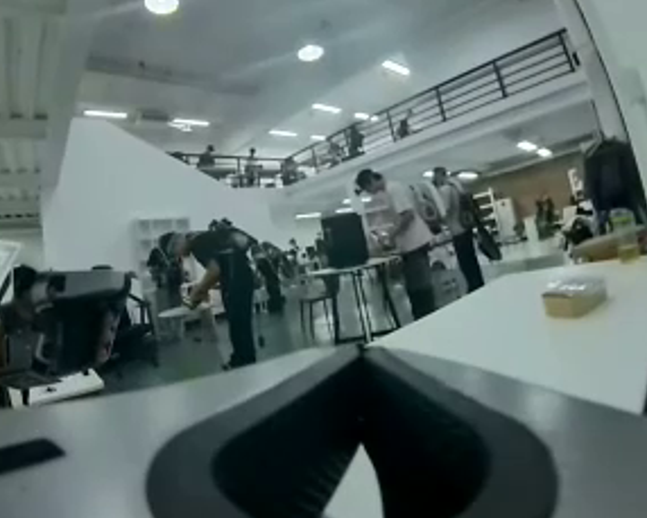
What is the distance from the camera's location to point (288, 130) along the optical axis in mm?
8297

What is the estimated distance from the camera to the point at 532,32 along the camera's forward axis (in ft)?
14.98

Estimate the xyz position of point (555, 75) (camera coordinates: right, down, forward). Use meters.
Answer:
(4.053, -3.059, 4.539)

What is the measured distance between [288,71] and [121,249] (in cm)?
540.5

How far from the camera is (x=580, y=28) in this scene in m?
3.25

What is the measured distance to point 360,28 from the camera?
5.92 metres

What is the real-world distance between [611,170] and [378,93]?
5.62 meters

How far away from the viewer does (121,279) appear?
14.58 inches

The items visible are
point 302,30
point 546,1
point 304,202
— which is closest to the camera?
point 546,1

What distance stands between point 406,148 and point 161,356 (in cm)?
562.2

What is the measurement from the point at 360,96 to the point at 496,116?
346.2 centimetres

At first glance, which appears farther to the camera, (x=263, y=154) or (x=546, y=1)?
(x=263, y=154)

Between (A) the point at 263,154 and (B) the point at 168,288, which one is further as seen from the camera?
(A) the point at 263,154

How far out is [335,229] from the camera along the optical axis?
3.10m

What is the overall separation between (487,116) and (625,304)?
5.90 metres

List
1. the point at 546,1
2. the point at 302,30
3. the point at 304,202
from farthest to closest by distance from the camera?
the point at 304,202, the point at 302,30, the point at 546,1

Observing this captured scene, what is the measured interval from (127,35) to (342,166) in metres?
5.34

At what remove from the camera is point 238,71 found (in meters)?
7.17

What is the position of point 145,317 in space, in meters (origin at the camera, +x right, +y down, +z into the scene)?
(-2.343, 0.837, 4.461)

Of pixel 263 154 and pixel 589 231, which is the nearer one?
pixel 589 231

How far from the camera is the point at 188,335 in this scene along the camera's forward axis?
522.7 cm

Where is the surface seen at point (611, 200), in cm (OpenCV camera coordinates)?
(301.7, -47.8, 282.5)

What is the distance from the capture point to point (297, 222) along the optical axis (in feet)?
26.50
